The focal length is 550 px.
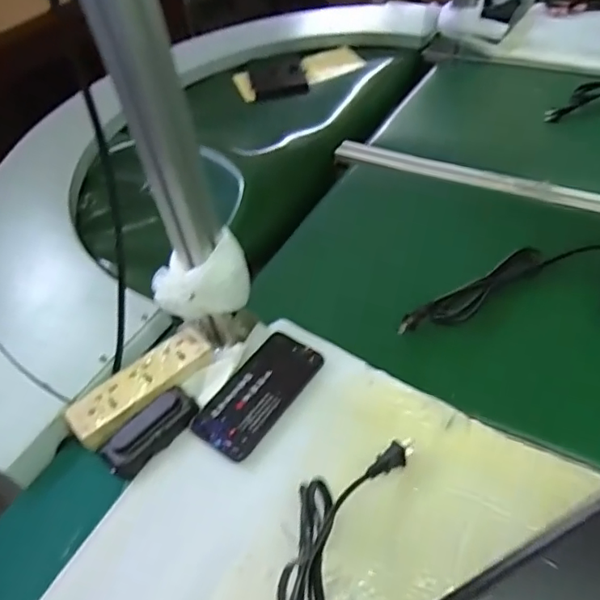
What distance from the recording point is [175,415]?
1.964 ft

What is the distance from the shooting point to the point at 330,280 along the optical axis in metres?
0.826

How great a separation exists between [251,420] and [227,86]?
0.939 metres

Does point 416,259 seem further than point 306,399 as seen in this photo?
Yes

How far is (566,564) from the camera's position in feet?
1.003

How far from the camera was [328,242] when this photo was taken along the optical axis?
0.825 meters

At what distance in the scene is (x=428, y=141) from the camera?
1038mm

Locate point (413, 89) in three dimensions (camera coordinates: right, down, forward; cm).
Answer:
(23.8, -44.2, 114.3)

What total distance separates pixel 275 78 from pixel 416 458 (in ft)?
2.942

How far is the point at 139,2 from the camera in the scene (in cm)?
41.0

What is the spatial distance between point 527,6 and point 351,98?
0.532 m

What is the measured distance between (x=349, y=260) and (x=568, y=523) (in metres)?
0.555

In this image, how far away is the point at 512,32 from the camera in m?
1.281

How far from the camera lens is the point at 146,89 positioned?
1.463 feet

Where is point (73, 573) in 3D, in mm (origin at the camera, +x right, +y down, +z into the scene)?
(-209, 252, 524)

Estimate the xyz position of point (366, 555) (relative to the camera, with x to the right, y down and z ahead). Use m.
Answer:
(0.059, 0.223, 0.491)

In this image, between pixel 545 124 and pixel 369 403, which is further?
pixel 545 124

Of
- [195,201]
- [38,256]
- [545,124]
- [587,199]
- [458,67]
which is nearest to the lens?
[195,201]

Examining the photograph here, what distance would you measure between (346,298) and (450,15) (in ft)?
2.373

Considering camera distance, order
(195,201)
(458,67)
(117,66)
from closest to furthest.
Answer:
(117,66), (195,201), (458,67)

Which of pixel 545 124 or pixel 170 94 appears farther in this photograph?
pixel 545 124

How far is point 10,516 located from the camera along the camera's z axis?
1.889 feet

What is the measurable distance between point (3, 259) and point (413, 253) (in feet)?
2.057
